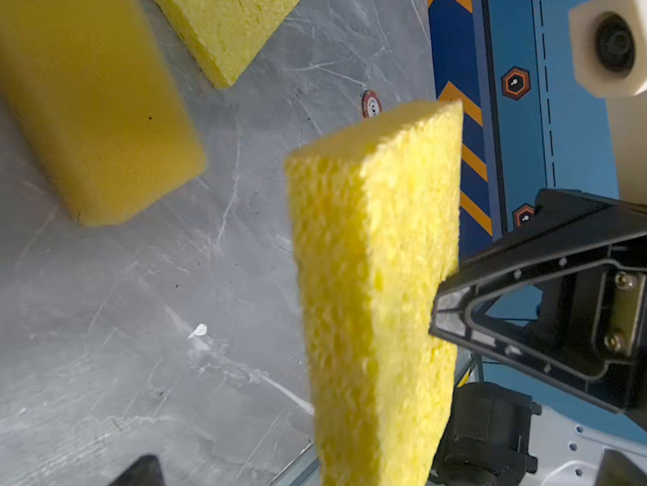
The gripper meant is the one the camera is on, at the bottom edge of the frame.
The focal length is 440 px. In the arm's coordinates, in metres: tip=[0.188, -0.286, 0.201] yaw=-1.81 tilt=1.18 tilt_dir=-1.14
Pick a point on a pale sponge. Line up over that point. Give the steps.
Pale sponge: pixel (45, 4)
Spot straight below the gripper: (354, 477)
Gap right in the image ≈ 0.000 m
Gap up in the image ≈ 0.152 m
Image right, in the arm's axes = (cos(yaw), sin(yaw)) = (cos(-1.81), sin(-1.81)) = (-0.237, -0.972)
Image up, in the arm's axes = (-sin(yaw), cos(yaw)) = (0.972, -0.237)
Move = gap right · image right + gap up · image up = 0.000 · (-0.237, -0.972) + 0.152 · (0.972, -0.237) = (0.148, -0.036) m
Target = tip + move = (0.188, -0.286) + (0.148, -0.036) = (0.336, -0.322) m
Distance to move = √(0.148² + (-0.036)²) = 0.152 m
Lined up before moving (within 0.02 m)? 0.152 ≥ 0.02, so no
